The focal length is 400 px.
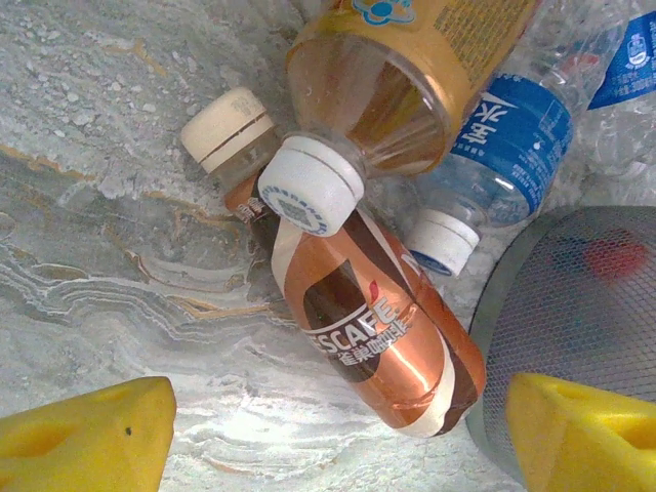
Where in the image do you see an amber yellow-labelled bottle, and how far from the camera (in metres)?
[409,92], 0.117 metres

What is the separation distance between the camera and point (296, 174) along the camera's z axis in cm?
11.5

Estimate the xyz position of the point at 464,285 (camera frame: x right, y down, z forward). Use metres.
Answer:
(0.084, 0.025, 0.257)

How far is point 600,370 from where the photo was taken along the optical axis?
0.651 feet

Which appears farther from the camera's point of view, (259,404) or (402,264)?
(259,404)

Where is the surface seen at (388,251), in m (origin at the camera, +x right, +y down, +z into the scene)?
(0.022, 0.002, 0.158)

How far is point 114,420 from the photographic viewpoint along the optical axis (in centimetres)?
7.0

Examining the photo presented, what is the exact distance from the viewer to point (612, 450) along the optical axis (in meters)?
0.059

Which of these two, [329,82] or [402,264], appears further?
[402,264]

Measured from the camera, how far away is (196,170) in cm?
16.3

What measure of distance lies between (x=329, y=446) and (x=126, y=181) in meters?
0.170

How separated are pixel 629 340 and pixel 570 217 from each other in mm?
101

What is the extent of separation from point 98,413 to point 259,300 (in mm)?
115

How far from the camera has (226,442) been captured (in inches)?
7.42

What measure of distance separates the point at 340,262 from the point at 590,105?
200 millimetres

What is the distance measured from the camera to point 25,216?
137 mm

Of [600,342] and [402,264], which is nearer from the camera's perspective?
[402,264]

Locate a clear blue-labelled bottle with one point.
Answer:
(501,142)

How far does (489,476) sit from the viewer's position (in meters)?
0.304

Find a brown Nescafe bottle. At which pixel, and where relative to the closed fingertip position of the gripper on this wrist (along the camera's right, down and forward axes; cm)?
[369, 337], offset (1.2, -0.1, 5.9)
